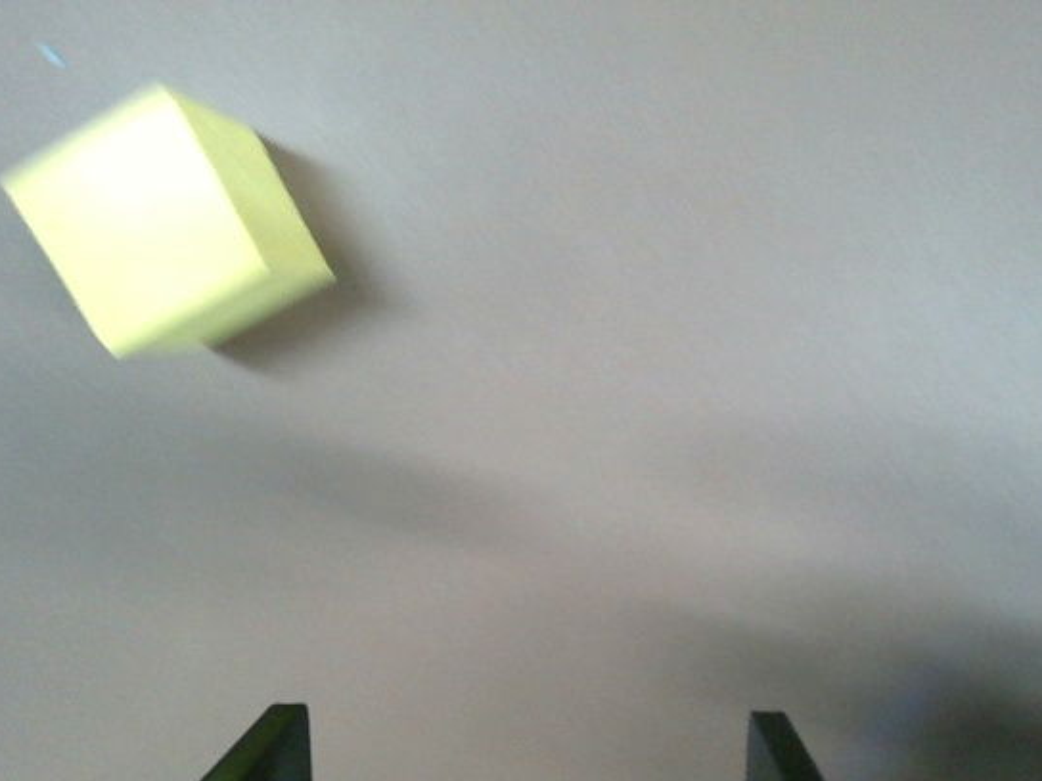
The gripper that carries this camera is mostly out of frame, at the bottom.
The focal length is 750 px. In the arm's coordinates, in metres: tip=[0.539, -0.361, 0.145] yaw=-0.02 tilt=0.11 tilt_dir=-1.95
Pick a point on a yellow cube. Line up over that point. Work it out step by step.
Yellow cube: pixel (163, 219)
Going straight down, the gripper lands at: (565, 546)
Error right in the picture: about -0.122 m
Error up in the picture: about 0.129 m
Picture right, in the arm's axes = (cos(yaw), sin(yaw)) = (cos(-0.02), sin(-0.02)) = (1.000, -0.020)
Picture up, in the arm's axes = (-sin(yaw), cos(yaw)) = (0.020, 1.000)
Move = error right * picture right + error up * picture up = -0.122 * (1.000, -0.020) + 0.129 * (0.020, 1.000) = (-0.119, 0.131) m
New position = tip + move = (0.539, -0.361) + (-0.119, 0.131) = (0.420, -0.230) m
Distance to move = sqrt((-0.119)^2 + 0.131^2) = 0.177 m
Lined up already (within 0.02 m)? 0.177 >= 0.02, so no
